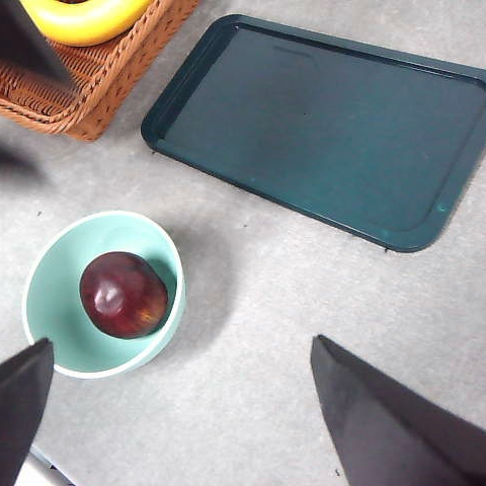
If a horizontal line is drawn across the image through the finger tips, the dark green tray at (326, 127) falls above it.
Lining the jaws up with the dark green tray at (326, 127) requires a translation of 117mm to the right and 24mm up.
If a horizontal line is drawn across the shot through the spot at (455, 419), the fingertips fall above it.
